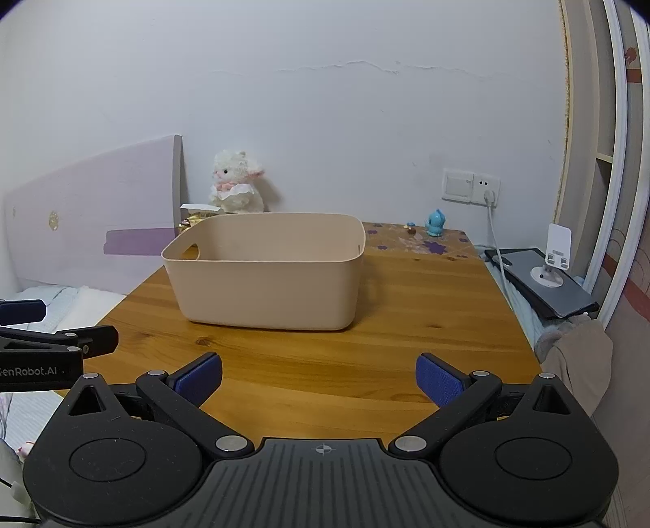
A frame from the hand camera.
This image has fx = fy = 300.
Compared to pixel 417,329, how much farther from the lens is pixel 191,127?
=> About 35.0 centimetres.
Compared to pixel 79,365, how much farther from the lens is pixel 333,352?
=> About 28.4 centimetres.
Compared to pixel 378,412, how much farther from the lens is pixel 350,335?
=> About 12.0 centimetres.
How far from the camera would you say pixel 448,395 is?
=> About 10.2 centimetres.
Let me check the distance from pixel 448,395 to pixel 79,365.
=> About 17.5 centimetres.
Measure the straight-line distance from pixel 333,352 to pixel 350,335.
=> About 4.4 centimetres.
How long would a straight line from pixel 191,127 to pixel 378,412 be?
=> About 92.1 centimetres.
